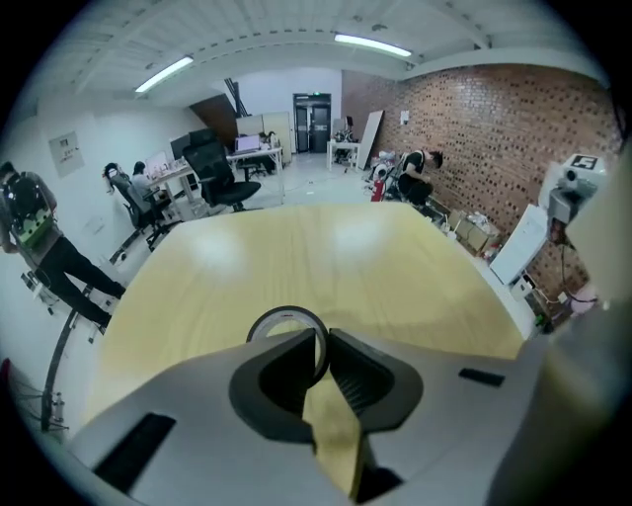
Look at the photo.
The actual distance between the spot at pixel (357, 265) and the tabletop @ (296, 247) is close to 0.11 m.
The scene depth at the tabletop @ (296, 247) is 0.27 m.
In terms of distance to the camera, between the spot at pixel (320, 150) and the spot at pixel (357, 265) the larger belongs to the spot at pixel (320, 150).
